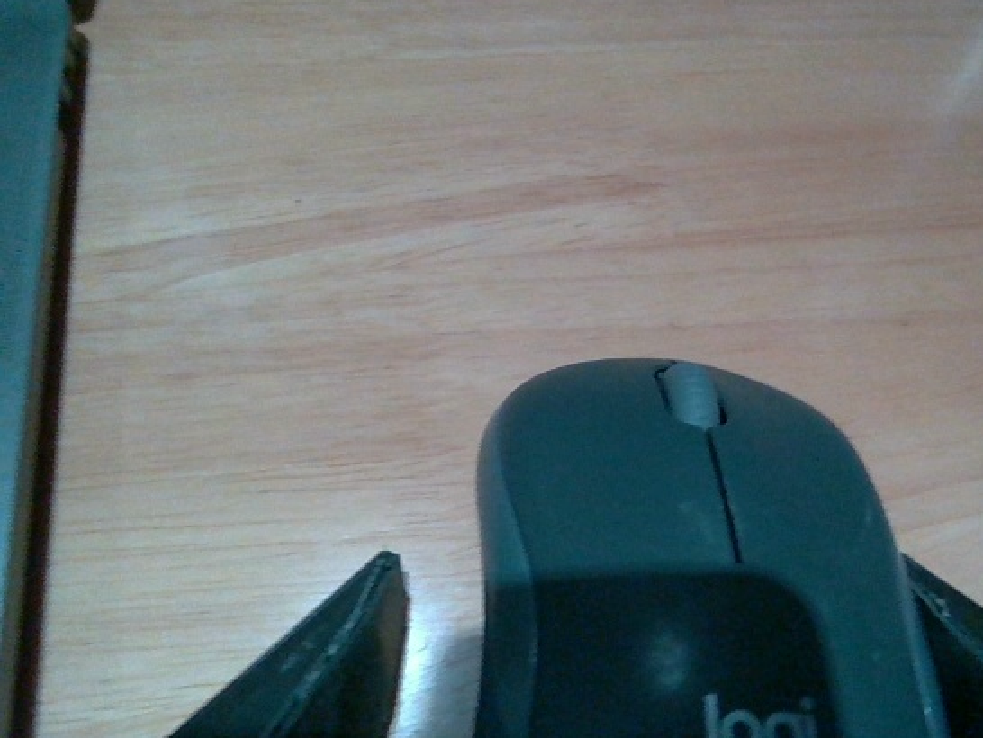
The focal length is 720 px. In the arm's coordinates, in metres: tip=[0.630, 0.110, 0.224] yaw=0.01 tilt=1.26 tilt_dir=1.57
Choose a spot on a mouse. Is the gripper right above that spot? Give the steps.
Mouse: pixel (683, 503)
Spot straight below the gripper: (632, 581)
Gap right in the image ≈ 0.004 m
Gap up in the image ≈ 0.000 m
Image right, in the arm's axes = (cos(yaw), sin(yaw)) = (cos(0.01), sin(0.01)) = (1.000, 0.010)
Image up, in the arm's axes = (-sin(yaw), cos(yaw)) = (-0.010, 1.000)
Move = gap right × image right + gap up × image up = 0.004 × (1.000, 0.010) + 0.000 × (-0.010, 1.000) = (0.004, 0.000) m
Target = tip + move = (0.630, 0.110) + (0.004, 0.000) = (0.634, 0.110) m
Distance to move = √(0.004² + 0.000²) = 0.004 m
Lined up (within 0.02 m)? 0.004 < 0.02, so yes
